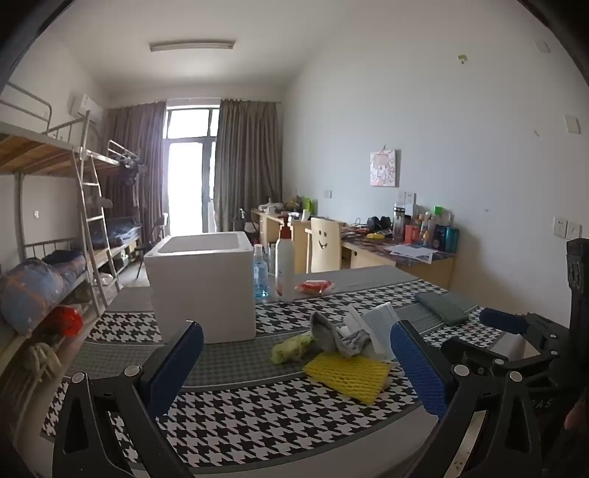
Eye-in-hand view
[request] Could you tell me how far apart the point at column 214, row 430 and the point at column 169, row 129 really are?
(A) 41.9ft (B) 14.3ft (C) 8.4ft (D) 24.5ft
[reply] B
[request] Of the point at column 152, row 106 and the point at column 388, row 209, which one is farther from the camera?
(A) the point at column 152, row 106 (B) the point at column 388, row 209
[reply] A
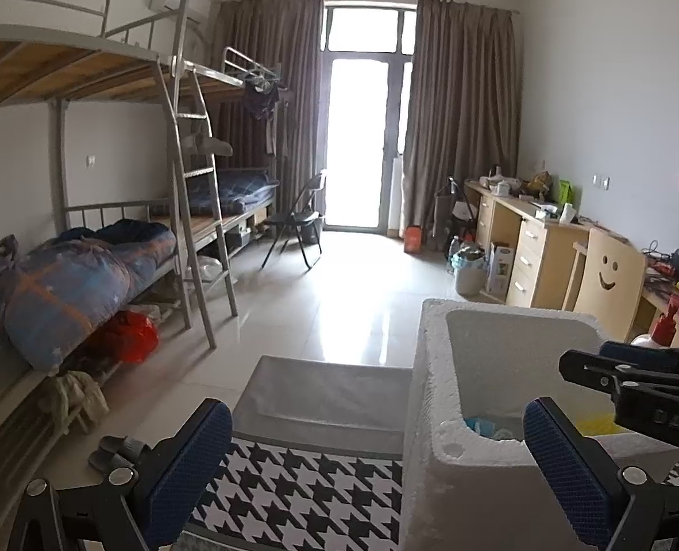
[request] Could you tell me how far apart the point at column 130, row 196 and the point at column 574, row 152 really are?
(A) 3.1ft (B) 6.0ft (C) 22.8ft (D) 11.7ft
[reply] D
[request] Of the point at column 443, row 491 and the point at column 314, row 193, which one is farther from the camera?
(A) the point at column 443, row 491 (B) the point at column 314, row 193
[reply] B
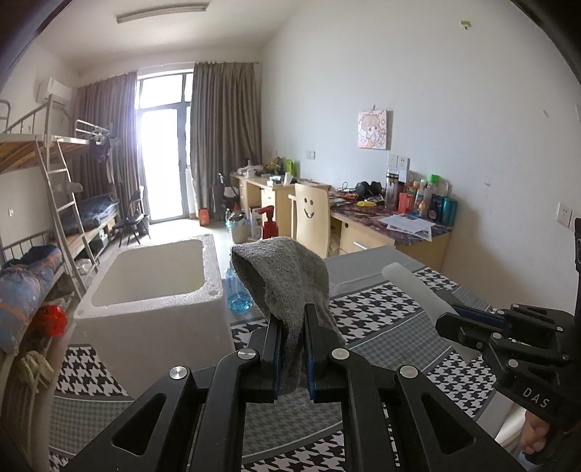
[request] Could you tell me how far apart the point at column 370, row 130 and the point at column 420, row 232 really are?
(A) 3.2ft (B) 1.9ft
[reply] A
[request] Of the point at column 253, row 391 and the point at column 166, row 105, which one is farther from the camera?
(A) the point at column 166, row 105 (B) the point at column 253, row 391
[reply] A
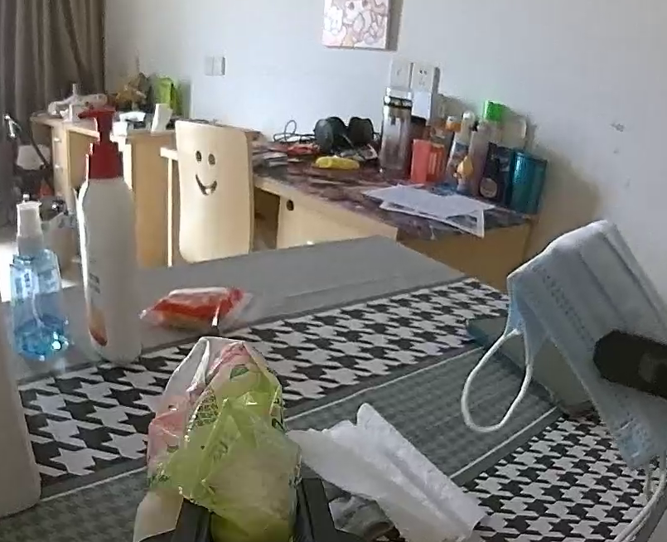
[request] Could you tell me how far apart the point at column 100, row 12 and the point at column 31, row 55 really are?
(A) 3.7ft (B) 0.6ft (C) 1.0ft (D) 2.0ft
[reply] D
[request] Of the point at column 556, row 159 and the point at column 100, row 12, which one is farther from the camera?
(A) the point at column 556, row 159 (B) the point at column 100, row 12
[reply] B
